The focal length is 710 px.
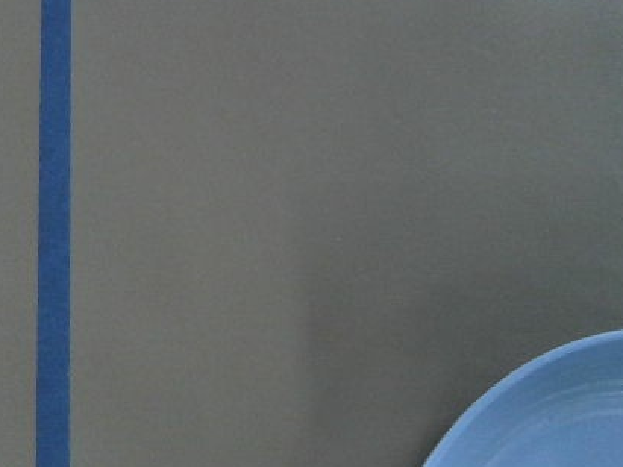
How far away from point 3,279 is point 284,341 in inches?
3.65

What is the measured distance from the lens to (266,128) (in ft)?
0.813

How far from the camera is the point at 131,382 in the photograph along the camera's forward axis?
22.7cm

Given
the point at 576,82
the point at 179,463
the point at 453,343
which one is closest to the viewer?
the point at 179,463

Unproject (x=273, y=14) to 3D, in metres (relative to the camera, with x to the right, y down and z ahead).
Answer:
(-0.014, -0.080, 0.255)

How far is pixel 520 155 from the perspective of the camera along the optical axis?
0.860ft

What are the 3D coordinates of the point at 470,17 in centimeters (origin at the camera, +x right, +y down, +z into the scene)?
(6.1, -8.2, 26.8)

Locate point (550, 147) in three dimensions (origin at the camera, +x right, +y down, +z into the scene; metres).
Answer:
(0.090, -0.032, 0.265)

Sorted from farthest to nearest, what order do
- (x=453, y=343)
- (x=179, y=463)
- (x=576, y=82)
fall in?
(x=576, y=82) > (x=453, y=343) > (x=179, y=463)

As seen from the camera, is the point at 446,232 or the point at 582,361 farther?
the point at 446,232

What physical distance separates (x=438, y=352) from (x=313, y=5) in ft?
0.437

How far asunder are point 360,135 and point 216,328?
8.5cm

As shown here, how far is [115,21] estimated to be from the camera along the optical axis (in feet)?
0.805

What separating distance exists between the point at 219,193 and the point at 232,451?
85 mm

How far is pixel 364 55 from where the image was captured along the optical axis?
0.849 feet

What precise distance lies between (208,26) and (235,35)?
1.0 cm

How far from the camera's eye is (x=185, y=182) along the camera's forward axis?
240mm

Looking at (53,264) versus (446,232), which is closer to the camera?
(53,264)

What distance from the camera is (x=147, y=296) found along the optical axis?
0.232 m

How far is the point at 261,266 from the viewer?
9.43 inches

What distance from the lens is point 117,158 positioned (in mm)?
238

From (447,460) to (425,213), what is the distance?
3.31 inches
